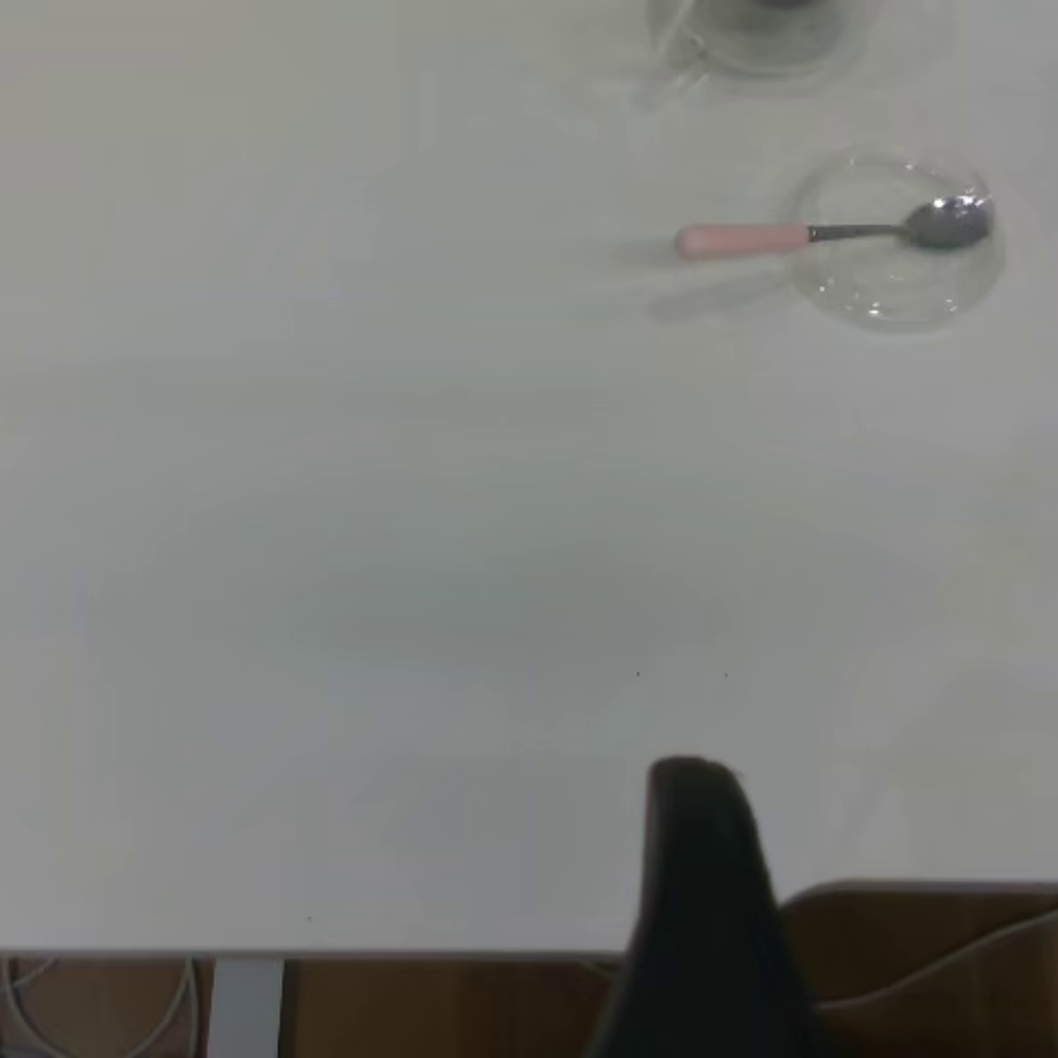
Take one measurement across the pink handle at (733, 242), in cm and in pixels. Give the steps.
True span ≈ 5.6 cm
Opposite edges: (675, 242), (807, 242)
Apparent span = 807 - 675 = 132 px
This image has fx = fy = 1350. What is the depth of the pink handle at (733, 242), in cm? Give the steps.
Depth = focal length · true span / apparent span = 1350 · 5.6 / 132 = 57.3 cm
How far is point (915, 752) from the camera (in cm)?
48.1
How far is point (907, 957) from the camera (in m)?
1.389
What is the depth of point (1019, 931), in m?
1.400
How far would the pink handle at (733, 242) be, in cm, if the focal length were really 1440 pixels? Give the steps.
Depth = focal length · true span / apparent span = 1440 · 5.6 / 132 = 61.1 cm
